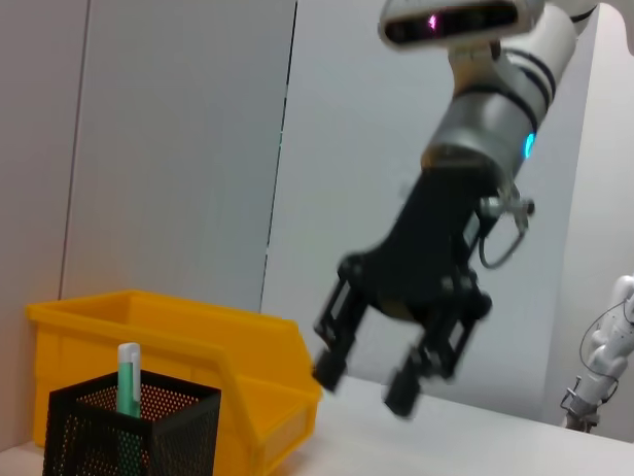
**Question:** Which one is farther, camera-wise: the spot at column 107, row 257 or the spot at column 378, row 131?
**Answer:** the spot at column 378, row 131

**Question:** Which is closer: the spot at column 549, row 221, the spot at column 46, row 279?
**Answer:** the spot at column 46, row 279

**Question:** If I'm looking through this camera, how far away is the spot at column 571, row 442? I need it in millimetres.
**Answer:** 706 millimeters

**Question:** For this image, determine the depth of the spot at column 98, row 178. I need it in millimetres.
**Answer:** 568 millimeters

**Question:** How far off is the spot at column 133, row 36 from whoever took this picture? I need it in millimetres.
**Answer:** 583 millimeters

